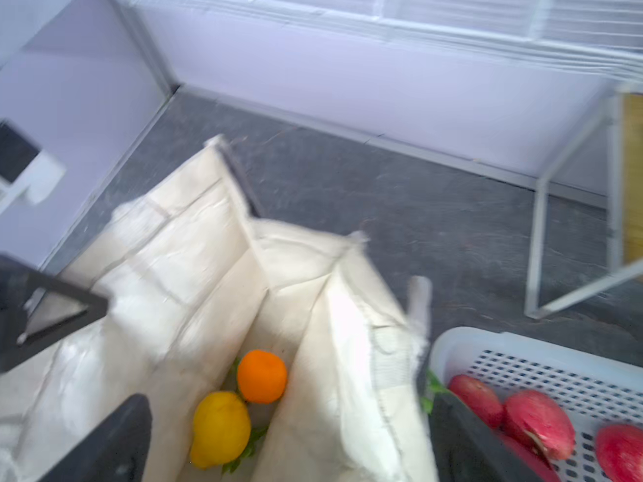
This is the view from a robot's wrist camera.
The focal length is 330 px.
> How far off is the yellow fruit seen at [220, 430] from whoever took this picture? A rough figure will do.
36 cm
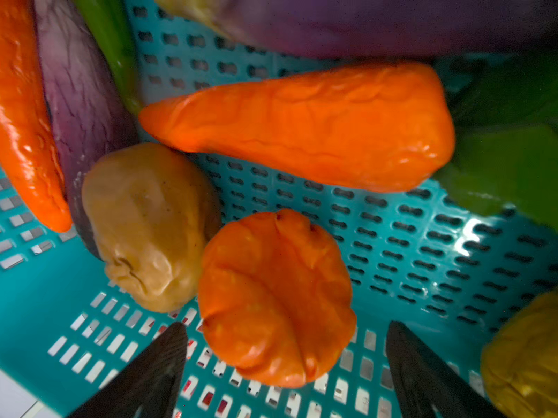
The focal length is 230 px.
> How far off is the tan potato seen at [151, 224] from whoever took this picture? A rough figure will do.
11 cm
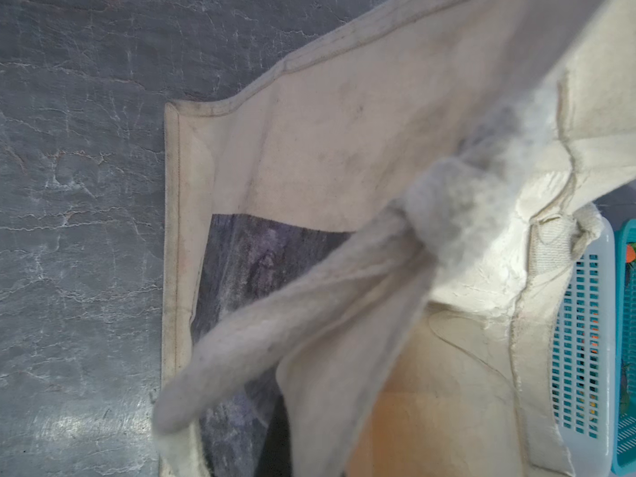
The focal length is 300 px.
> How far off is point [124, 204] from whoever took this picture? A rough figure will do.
26 cm
